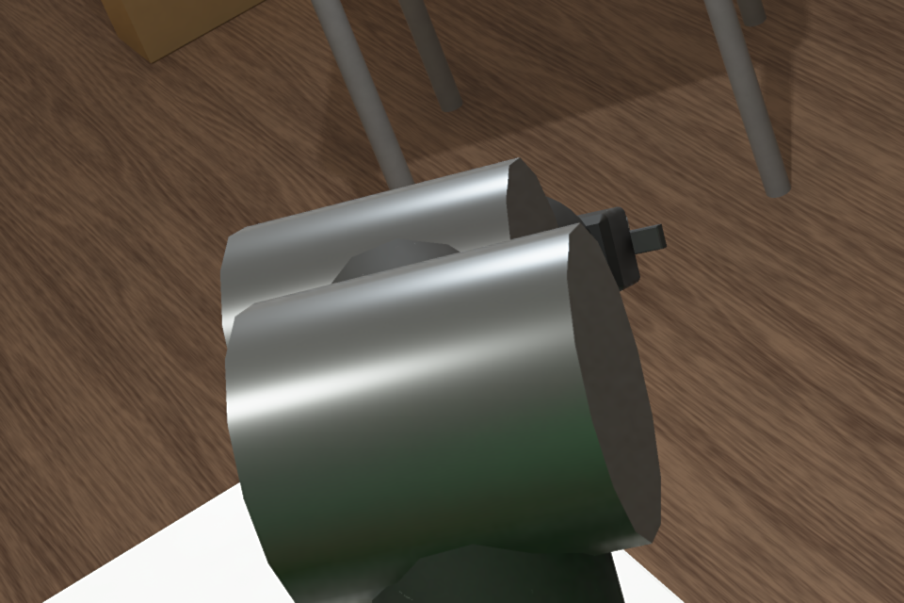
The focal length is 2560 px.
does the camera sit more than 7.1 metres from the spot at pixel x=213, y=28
Nope

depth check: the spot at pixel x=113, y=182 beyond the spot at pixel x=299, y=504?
Yep

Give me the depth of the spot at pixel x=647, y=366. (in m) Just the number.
2.54

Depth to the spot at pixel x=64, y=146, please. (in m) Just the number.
3.38

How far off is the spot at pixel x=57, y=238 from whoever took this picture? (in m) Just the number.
3.18

